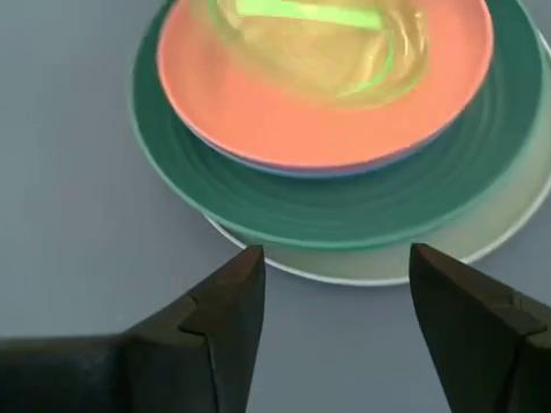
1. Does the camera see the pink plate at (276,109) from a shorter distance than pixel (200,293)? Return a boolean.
false
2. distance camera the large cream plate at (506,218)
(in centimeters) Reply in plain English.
The large cream plate at (506,218) sits 20.3 centimeters from the camera.
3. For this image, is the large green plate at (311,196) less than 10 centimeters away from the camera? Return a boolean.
false
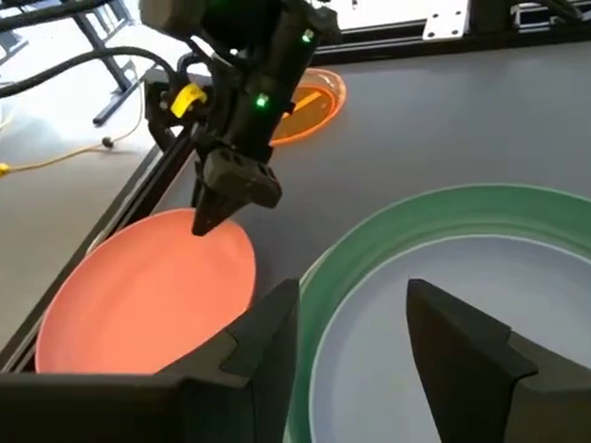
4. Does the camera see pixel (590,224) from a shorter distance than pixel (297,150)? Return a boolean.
true
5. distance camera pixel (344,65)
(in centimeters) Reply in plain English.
Pixel (344,65) sits 56.5 centimeters from the camera.
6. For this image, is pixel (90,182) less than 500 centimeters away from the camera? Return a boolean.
true
